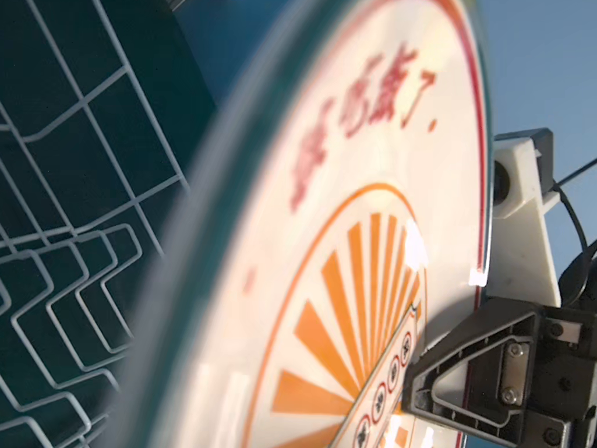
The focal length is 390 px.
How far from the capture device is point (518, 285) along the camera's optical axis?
0.627 ft

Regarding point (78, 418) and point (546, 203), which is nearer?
point (546, 203)

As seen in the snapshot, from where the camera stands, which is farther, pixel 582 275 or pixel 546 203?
pixel 582 275

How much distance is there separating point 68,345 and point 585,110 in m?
0.656

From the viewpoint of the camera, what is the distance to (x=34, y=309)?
309 mm

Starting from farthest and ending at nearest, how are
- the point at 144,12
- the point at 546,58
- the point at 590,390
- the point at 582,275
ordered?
the point at 144,12 → the point at 546,58 → the point at 582,275 → the point at 590,390

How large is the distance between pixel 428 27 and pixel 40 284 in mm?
341

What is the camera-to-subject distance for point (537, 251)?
17.9 cm

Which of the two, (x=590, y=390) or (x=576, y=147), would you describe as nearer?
(x=590, y=390)

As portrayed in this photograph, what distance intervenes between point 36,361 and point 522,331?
326 mm

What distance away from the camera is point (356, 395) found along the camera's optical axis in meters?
0.105

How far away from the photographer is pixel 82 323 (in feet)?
1.095

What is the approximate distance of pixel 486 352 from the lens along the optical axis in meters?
0.166

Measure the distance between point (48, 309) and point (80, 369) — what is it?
0.050 meters

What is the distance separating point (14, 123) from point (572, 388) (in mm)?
435

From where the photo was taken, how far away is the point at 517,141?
0.586ft

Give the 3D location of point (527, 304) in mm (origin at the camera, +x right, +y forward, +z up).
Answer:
(109, 174, -36)

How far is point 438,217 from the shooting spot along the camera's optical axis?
135 mm

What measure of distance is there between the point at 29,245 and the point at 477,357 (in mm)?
333

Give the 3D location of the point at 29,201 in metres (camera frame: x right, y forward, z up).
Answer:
(-0.215, 0.343, 0.013)

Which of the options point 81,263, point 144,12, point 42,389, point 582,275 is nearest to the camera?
point 582,275

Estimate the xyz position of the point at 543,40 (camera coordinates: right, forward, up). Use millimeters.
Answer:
(325, 538, 221)

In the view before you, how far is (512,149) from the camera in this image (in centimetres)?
17.4
